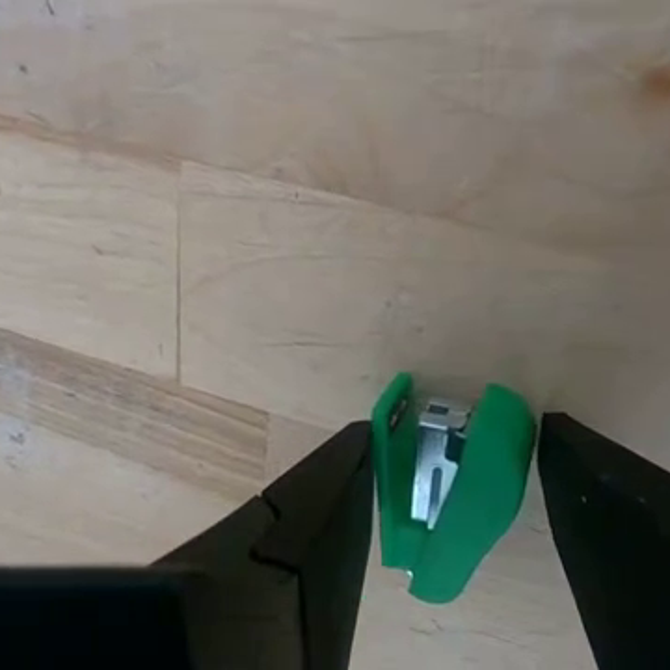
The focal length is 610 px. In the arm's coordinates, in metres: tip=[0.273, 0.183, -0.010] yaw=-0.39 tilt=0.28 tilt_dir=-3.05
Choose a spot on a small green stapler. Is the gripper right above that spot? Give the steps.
Small green stapler: at (447, 488)
Where the gripper would land: (456, 441)
Offset right in the image ~ 0.001 m
Offset up in the image ~ 0.004 m
Image right, in the arm's axes = (cos(yaw), sin(yaw)) = (cos(-0.39), sin(-0.39)) = (0.925, -0.380)
Image up, in the arm's axes = (-sin(yaw), cos(yaw)) = (0.380, 0.925)
Move = offset right * image right + offset up * image up = 0.001 * (0.925, -0.380) + 0.004 * (0.380, 0.925) = (0.002, 0.003) m
Goal = tip + move = (0.273, 0.183) + (0.002, 0.003) = (0.275, 0.186) m
Length of the move = sqrt(0.002**2 + 0.003**2) = 0.004 m
Lined up (within 0.02 m)? 0.004 < 0.02, so yes
